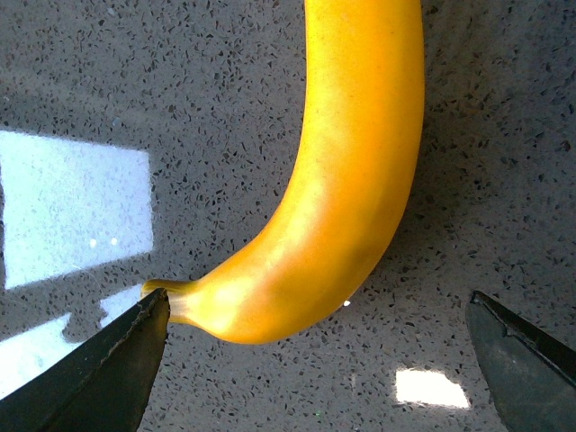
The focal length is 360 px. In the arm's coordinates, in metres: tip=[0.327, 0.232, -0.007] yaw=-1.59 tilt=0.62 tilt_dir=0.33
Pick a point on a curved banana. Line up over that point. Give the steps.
Curved banana: pixel (328, 233)
Going straight down, the gripper lands at: (320, 295)
Gap right in the image ≈ 0.003 m
Gap up in the image ≈ 0.019 m
Image right, in the arm's axes = (cos(yaw), sin(yaw)) = (cos(-1.59), sin(-1.59)) = (-0.019, -1.000)
Image up, in the arm's axes = (-sin(yaw), cos(yaw)) = (1.000, -0.019)
Move = gap right × image right + gap up × image up = 0.003 × (-0.019, -1.000) + 0.019 × (1.000, -0.019) = (0.019, -0.003) m
Target = tip + move = (0.327, 0.232) + (0.019, -0.003) = (0.346, 0.229) m
Length of the move = √(0.019² + (-0.003)²) = 0.019 m
Lined up before the move (within 0.02 m)? 0.019 < 0.02, so yes
